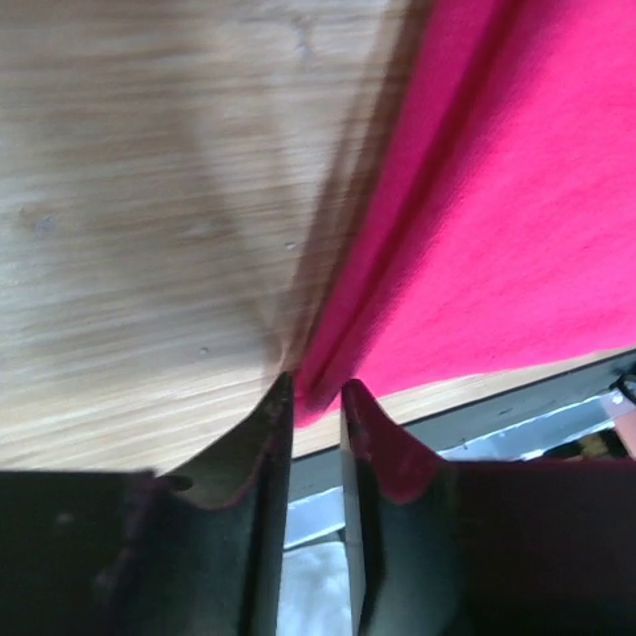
| the cloth located at <561, 211> fingertip range (millimetres) | 77 |
